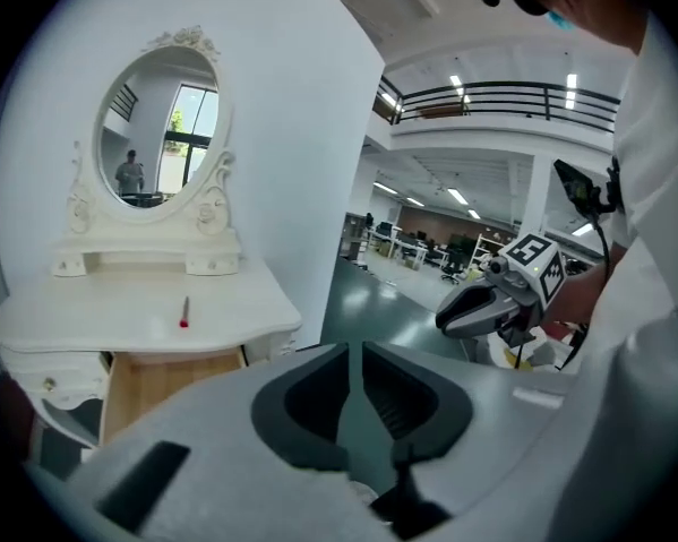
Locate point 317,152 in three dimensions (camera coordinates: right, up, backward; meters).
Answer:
(-0.105, 0.546, -0.685)

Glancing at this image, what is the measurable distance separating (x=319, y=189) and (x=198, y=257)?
588 millimetres

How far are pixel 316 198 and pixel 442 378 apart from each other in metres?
0.844

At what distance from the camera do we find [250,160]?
0.554 m

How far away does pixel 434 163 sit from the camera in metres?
2.787

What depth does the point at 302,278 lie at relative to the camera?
925 mm

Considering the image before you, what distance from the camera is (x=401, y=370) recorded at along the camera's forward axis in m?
0.066

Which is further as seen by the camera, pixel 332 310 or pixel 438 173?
pixel 438 173

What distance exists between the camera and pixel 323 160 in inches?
28.21

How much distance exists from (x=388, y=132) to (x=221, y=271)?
12.264ft

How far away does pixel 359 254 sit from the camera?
437.5 centimetres

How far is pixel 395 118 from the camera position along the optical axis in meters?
2.623

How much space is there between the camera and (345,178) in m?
0.825

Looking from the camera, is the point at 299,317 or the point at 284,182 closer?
the point at 299,317

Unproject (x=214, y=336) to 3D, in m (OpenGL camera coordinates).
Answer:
(-0.254, -0.134, -0.297)

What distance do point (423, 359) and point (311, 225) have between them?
0.825m

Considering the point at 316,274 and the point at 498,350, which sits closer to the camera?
the point at 316,274

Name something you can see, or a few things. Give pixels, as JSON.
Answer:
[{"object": "oval mirror", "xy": [165, 128]}]
